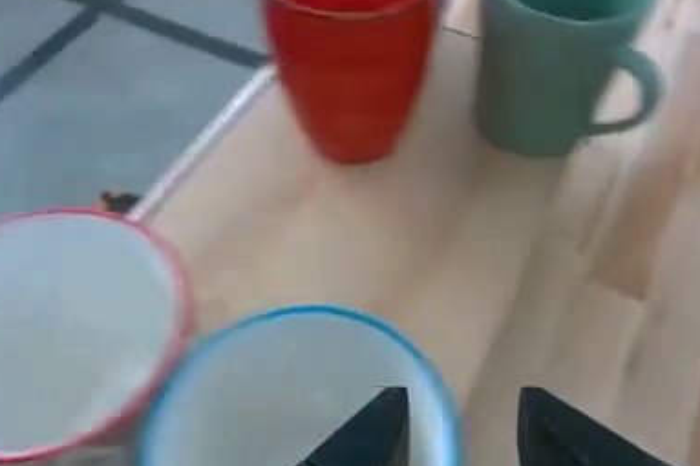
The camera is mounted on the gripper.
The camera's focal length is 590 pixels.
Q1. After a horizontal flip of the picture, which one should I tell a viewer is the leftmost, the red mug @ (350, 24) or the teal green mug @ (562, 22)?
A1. the teal green mug

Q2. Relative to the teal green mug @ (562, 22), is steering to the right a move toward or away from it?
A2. toward

